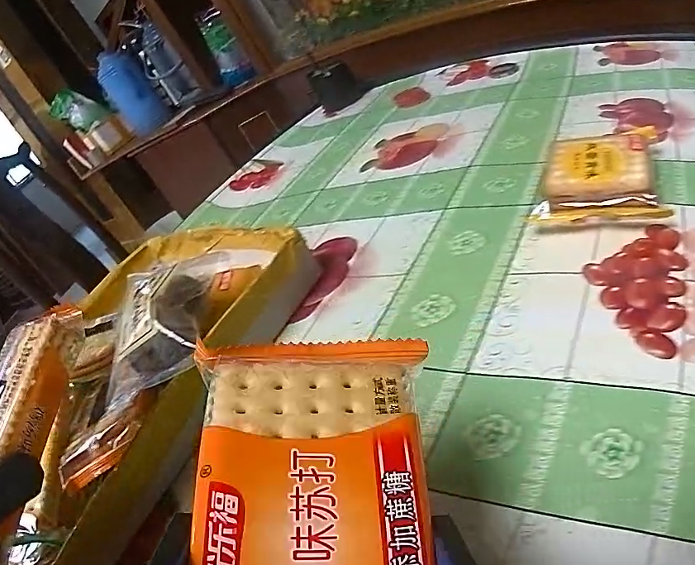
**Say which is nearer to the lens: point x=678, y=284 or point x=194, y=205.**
Point x=678, y=284.

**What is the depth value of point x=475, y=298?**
~254 mm.

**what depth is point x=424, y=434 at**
~201 mm.

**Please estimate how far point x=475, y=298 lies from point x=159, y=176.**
~1715 mm.

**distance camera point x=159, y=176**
~1749 mm.

